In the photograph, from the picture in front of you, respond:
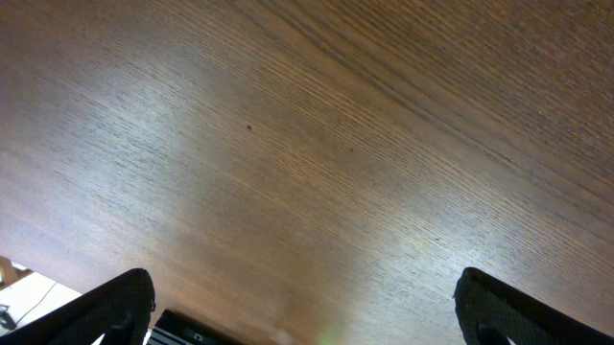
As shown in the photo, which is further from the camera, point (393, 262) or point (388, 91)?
point (393, 262)

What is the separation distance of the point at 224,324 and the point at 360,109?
0.281m

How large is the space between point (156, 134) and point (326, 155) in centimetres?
12.1

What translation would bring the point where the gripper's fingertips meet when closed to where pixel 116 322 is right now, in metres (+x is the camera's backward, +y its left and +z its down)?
(0.018, 0.047, 0.004)

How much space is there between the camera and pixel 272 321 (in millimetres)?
313

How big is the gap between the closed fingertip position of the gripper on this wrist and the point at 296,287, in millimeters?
194

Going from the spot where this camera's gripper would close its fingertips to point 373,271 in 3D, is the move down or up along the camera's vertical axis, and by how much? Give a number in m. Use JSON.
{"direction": "down", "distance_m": 0.044}

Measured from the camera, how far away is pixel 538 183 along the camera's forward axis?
0.181 m

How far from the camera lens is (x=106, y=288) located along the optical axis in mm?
76

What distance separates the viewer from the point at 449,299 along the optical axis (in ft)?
0.807

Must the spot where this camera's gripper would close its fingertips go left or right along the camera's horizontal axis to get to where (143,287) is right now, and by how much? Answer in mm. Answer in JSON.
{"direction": "left", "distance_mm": 47}

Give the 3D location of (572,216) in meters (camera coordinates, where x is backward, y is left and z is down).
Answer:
(-0.187, -0.160, 0.026)

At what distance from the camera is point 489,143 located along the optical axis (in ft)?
0.571

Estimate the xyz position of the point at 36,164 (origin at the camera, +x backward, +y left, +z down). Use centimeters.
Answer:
(-26.3, 23.2, -0.8)

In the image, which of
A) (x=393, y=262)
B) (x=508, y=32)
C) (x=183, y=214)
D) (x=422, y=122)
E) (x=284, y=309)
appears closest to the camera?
(x=508, y=32)

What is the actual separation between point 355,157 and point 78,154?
8.64 inches

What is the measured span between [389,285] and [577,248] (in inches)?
4.97

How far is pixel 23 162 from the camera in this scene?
0.870 ft

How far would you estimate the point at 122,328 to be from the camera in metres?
0.081

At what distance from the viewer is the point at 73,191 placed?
272mm

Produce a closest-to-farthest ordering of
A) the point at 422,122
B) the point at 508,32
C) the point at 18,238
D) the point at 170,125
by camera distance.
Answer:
the point at 508,32, the point at 422,122, the point at 170,125, the point at 18,238

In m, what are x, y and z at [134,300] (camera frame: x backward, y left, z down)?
(-0.085, 0.048, 0.035)

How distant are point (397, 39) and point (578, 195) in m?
0.140

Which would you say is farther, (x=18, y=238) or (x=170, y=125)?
(x=18, y=238)

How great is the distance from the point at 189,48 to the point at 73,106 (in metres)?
0.111

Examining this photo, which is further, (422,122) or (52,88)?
(52,88)

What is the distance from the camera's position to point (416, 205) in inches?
8.10
